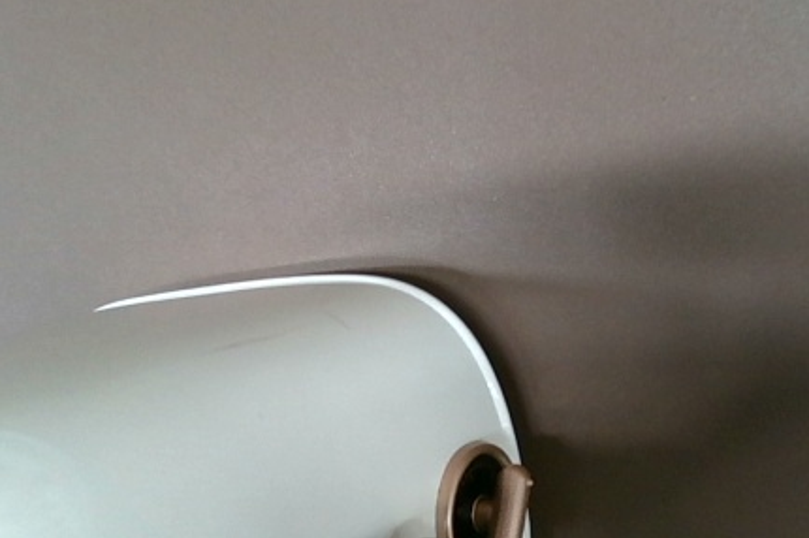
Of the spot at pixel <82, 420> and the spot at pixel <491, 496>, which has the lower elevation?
spot at pixel <491, 496>
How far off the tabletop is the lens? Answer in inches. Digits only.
7.8
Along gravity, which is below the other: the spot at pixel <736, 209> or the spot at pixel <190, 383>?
spot at pixel <736, 209>
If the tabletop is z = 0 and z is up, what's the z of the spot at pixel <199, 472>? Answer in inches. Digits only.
4.5
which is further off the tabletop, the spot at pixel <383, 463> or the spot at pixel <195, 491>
spot at pixel <195, 491>
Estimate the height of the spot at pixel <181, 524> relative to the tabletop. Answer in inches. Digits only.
4.8
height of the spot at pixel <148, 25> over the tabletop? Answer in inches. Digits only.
0.0
